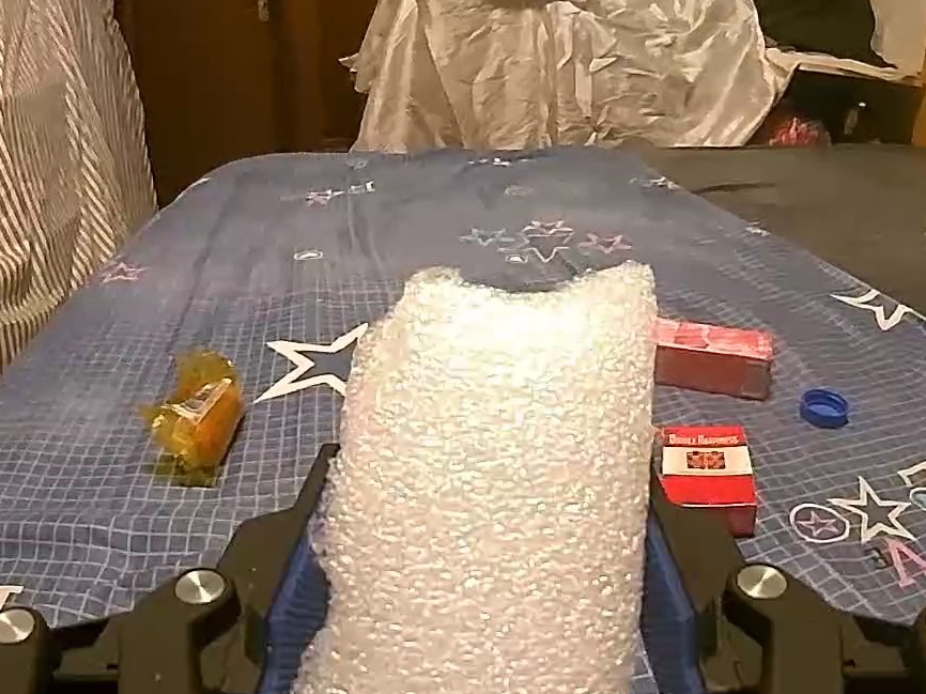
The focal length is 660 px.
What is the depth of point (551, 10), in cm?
157.5
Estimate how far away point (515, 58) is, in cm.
160.7
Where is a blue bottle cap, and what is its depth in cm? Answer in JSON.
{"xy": [828, 405], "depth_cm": 46.6}
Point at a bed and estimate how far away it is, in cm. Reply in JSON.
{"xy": [72, 481], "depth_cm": 36.2}
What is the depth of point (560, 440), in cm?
10.7
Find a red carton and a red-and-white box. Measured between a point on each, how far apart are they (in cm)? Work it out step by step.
Red carton: pixel (714, 356), depth ≈ 49.8 cm
Red-and-white box: pixel (710, 474), depth ≈ 35.6 cm
Offset in the image plane ≈ 7.7 cm
Depth offset = 49.8 − 35.6 = 14.2 cm
Total distance = √(offset in the image plane² + depth offset²) = √(7.7² + 14.2²) = 16.2 cm
